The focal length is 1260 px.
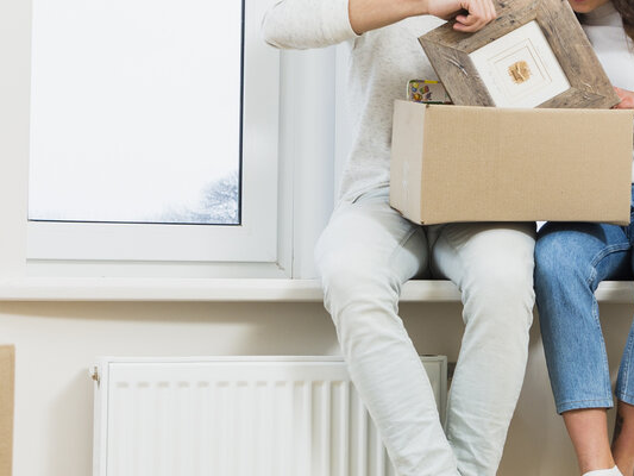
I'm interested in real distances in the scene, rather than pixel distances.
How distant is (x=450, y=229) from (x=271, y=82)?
44 cm

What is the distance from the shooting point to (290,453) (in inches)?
61.1

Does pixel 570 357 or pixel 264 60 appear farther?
pixel 264 60

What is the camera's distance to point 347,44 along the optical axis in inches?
68.0

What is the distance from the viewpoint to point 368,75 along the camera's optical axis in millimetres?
1658

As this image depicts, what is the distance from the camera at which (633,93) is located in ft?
4.95

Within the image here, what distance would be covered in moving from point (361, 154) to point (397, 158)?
16 cm

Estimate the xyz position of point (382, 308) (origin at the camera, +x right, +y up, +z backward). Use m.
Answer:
(0.08, -0.08, -1.42)

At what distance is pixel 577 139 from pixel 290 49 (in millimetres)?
486

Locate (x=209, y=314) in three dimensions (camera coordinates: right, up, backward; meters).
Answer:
(-0.14, -0.10, -1.69)

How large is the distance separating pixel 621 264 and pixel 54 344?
28.8 inches

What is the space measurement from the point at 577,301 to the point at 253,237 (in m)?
0.56

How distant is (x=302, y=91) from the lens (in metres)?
1.82

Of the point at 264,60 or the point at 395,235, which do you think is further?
the point at 264,60

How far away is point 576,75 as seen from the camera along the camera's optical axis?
140cm

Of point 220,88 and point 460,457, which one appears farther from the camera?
point 220,88

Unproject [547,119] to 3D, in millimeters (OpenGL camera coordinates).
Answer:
(250, 128, -1338)

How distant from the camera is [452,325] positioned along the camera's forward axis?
1.69 metres

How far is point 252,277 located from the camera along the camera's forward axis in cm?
183

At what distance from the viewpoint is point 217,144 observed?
1841 mm

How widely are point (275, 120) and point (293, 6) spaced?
0.96ft
